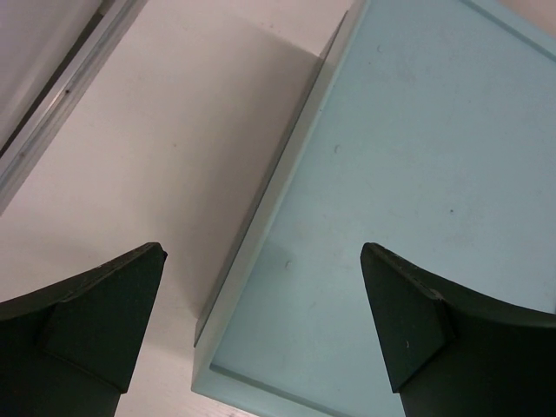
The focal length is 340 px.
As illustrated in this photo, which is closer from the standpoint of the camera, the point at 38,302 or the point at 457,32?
the point at 38,302

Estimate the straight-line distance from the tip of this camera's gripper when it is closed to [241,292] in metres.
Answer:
0.056

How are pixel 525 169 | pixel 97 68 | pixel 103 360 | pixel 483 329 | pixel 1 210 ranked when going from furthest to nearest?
pixel 97 68
pixel 1 210
pixel 525 169
pixel 103 360
pixel 483 329

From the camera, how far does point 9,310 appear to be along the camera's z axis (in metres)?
0.075

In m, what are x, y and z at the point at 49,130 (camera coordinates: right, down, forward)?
(-0.249, -0.089, 0.363)

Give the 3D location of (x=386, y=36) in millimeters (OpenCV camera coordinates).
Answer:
(73, -121, 232)

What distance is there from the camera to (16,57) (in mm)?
346

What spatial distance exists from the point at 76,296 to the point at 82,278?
1.7 cm

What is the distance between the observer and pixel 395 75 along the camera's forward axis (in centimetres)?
23.1

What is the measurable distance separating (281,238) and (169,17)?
1.002ft

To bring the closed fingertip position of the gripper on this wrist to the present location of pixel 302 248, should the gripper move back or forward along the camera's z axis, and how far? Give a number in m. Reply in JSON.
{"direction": "forward", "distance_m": 0.057}

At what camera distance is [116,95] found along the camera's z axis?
0.348 meters

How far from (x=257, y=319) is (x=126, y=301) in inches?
3.90

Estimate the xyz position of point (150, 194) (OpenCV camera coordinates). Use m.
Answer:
(-0.132, -0.020, 0.346)

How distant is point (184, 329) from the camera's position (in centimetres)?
34.0

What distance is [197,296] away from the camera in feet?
1.135

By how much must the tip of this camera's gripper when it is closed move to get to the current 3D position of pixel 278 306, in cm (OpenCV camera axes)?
(0.5, 3.8, 5.1)

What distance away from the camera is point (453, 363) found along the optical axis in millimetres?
76

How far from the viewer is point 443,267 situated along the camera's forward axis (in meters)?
0.228

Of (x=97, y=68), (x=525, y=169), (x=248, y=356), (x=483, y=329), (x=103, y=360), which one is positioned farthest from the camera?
(x=97, y=68)

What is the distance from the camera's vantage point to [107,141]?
0.342 m

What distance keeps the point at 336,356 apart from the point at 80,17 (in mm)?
451

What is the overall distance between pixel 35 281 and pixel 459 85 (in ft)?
1.311

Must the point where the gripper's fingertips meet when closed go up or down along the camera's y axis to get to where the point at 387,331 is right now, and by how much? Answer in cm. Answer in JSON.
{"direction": "down", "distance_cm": 2.6}

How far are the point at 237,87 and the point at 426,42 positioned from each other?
0.669 ft

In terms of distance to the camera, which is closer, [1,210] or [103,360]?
[103,360]

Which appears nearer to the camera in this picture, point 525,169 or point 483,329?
point 483,329
